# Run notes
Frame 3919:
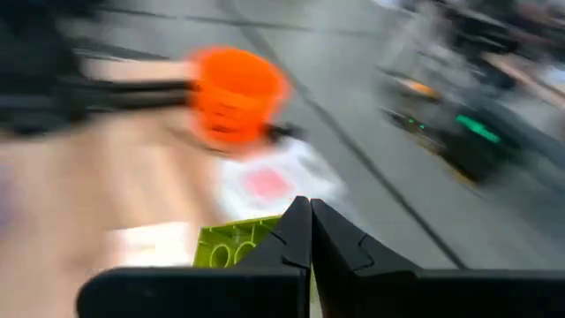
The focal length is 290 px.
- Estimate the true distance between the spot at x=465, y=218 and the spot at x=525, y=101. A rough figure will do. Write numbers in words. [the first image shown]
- One hundred seventeen centimetres
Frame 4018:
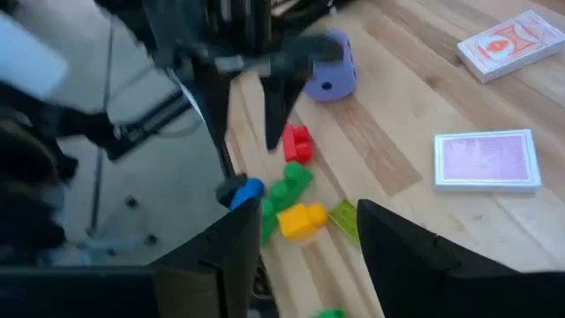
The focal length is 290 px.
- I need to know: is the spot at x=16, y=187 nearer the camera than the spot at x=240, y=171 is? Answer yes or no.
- No
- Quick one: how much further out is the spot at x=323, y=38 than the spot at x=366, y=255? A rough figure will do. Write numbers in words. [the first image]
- Three hundred sixty-five centimetres
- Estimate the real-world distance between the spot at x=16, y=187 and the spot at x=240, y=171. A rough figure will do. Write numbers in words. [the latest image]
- One hundred sixteen centimetres
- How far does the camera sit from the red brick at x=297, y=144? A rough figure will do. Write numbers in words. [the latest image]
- Forty-three centimetres
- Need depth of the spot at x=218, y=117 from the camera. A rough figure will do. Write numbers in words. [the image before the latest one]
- Fifty-five centimetres
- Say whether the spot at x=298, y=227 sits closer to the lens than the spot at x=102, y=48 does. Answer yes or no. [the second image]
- Yes
